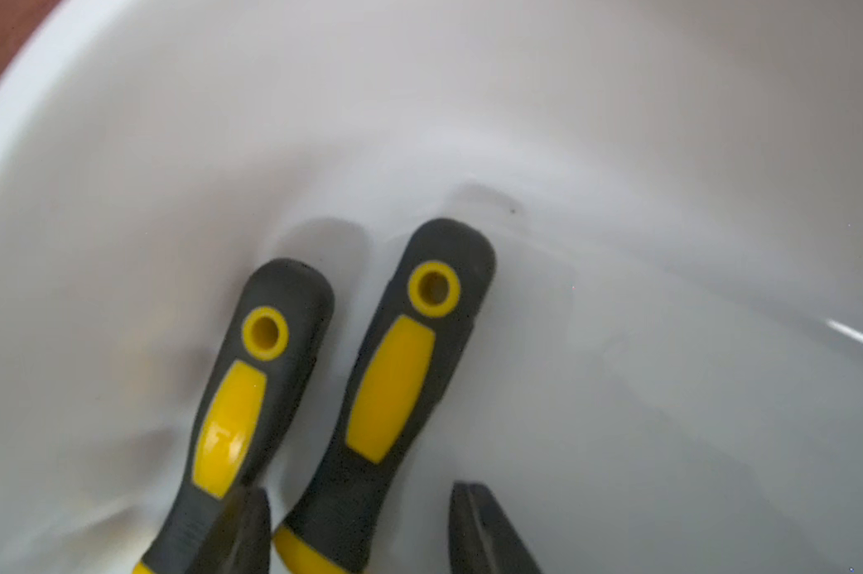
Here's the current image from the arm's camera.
Could you tell me how far to the left or right the file @ <388, 398> is from the fingers?
Answer: Right by 0.2 cm
How far into the scene is the file @ <388, 398>, counting from the camera?
A. 9.0 cm B. 2.7 cm C. 1.5 cm D. 5.0 cm
Answer: A.
